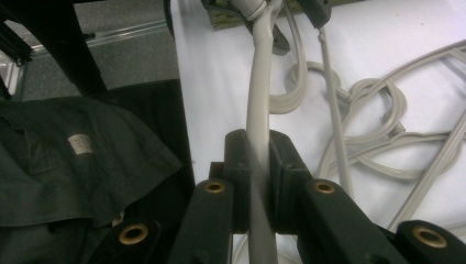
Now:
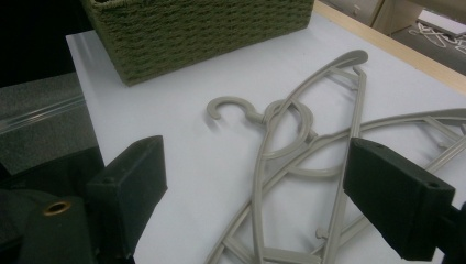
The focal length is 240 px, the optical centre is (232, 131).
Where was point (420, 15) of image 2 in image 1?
out of view
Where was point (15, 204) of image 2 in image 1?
[111, 118]
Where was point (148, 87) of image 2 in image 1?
[235, 35]
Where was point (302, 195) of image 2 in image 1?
[366, 188]
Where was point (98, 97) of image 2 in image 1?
[186, 36]
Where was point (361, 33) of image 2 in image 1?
out of view
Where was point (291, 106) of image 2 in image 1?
[384, 89]
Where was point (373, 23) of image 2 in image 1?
out of view
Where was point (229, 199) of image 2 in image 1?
hidden
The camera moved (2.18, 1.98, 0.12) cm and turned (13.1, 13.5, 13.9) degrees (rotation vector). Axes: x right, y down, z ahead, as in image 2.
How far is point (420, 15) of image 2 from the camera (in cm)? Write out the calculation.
In image 1: out of view, so can't triangulate
Depth by eye ≈ 187.6 cm
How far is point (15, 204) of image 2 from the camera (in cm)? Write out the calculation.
In image 1: (111, 118)
Lens distortion: small
Without the rotation = (111, 118) rotated by (-13.1, -13.5, -13.9) degrees = (32, 219)
Parallax in x = 32 - 15 = 17 px
Pixels from centre = 32 - 232 = -200 px
Depth = (focal length * move right - pixels from centre * move ahead) / parallax = (240 * 2.18 - (-200) * 0.12) / 17 = (523.2 - (-24)) / 17 = 547.2 / 17 = 32.2 cm
